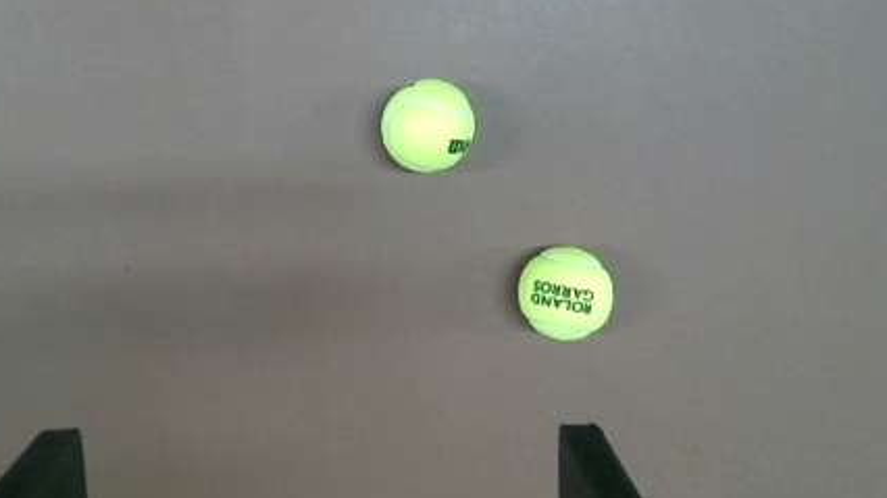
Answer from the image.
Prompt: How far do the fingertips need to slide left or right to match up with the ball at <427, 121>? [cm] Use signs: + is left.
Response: -5.1

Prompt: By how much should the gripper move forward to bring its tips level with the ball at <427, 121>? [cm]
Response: 40.8

